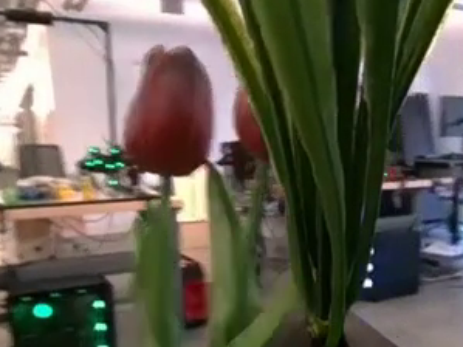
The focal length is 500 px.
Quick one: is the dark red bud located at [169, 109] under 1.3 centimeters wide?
nope

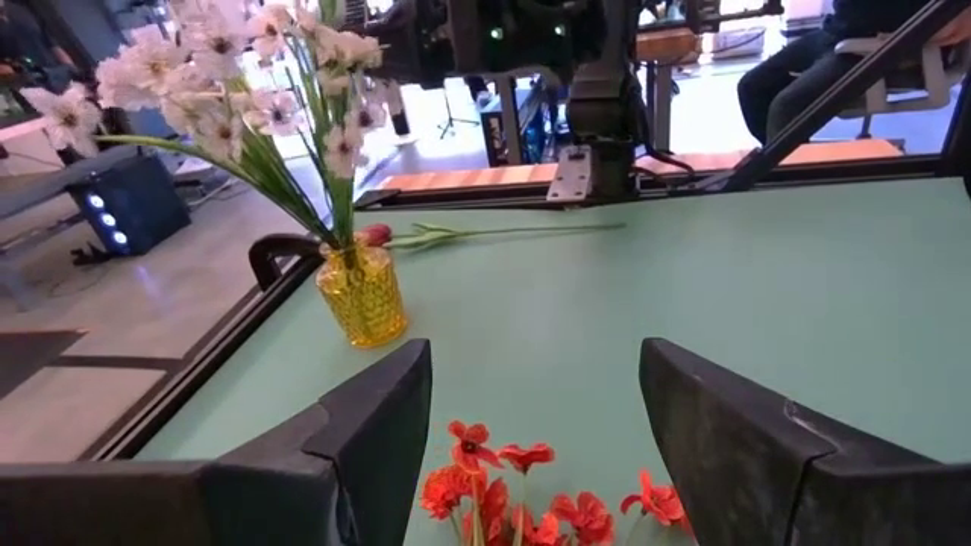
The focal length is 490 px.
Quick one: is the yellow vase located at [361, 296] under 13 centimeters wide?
yep

